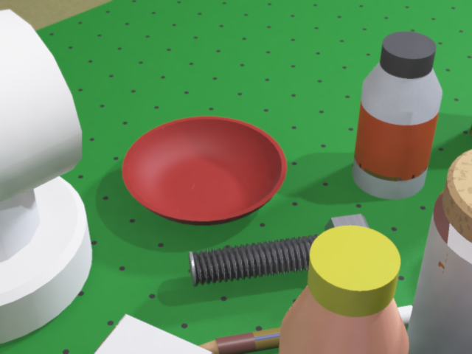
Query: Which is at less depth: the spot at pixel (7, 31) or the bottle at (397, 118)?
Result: the spot at pixel (7, 31)
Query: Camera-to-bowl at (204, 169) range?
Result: 50.9 cm
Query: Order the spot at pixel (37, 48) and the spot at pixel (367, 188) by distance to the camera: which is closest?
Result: the spot at pixel (37, 48)
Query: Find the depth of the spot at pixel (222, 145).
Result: 52.1 cm
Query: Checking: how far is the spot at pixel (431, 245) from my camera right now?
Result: 32.0 cm
